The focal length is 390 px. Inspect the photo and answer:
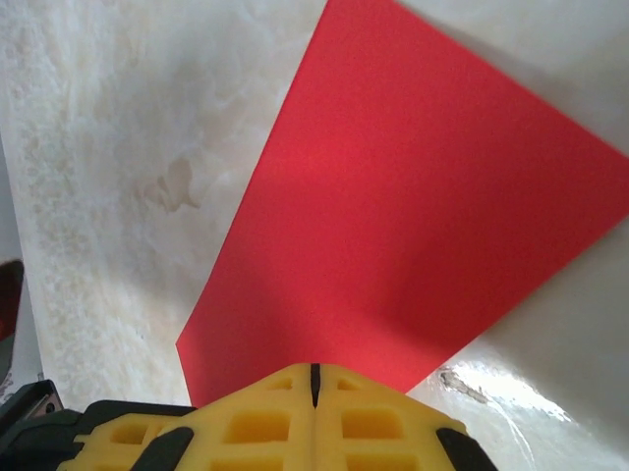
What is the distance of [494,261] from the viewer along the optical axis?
0.094 metres

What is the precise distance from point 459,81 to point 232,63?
98 mm

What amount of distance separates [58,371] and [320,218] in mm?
546

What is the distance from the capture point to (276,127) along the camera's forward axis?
14.2cm

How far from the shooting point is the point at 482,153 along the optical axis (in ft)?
0.300

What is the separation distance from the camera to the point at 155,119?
20.8 centimetres

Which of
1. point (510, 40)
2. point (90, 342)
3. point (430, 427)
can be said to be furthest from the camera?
point (90, 342)

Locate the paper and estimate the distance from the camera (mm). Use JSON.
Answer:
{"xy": [423, 215], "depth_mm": 106}

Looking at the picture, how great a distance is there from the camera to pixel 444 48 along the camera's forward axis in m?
0.095

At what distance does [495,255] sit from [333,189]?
0.181 feet

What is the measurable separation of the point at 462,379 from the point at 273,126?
10.5 cm

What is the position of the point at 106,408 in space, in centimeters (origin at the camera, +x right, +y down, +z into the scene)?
(-7.3, 5.9, 13.4)

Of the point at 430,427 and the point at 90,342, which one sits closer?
the point at 430,427

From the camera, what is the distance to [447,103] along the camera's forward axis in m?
0.096

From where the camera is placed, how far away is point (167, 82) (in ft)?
0.635

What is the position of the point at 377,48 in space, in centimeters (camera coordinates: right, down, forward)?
(1.8, -5.4, 10.8)

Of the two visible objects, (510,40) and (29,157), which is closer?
(510,40)

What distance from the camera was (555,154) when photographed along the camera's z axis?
0.266ft
